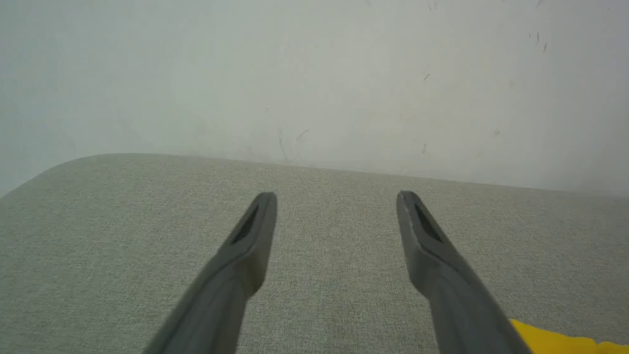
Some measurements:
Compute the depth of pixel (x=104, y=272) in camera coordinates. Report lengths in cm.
26.6 centimetres
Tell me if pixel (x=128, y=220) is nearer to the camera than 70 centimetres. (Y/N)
Y
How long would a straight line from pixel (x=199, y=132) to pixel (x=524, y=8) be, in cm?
58.1 centimetres
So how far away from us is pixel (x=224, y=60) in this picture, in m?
0.511 metres
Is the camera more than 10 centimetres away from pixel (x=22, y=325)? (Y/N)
Y
